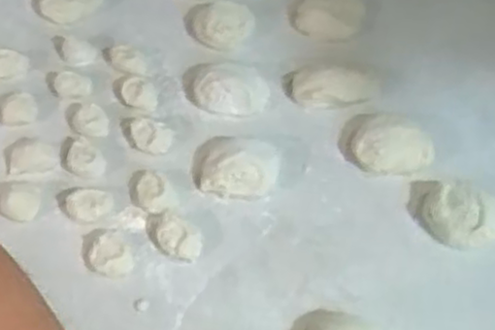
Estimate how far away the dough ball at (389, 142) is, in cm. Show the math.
Endpoints: (344, 145), (434, 146)
Real size ≈ 9.7 cm
Size in the image = √((434 − 344)² + (146 − 145)²) = 90 px
Focal length ≈ 730 px
Depth = focal length × real size ÷ size in the image = 730 × 9.7 ÷ 90 = 78.7 cm
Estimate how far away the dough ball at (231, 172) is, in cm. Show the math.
Endpoints: (192, 168), (279, 168)
Real size ≈ 9.2 cm
Size in the image = 279 − 192 = 87 px
Depth = focal length × real size ÷ size in the image = 730 × 9.2 ÷ 87 = 77.2 cm
